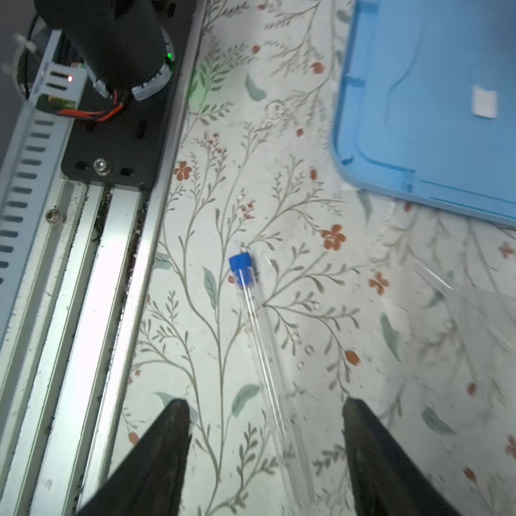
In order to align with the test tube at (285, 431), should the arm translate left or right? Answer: right
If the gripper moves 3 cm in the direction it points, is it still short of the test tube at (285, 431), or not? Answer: yep
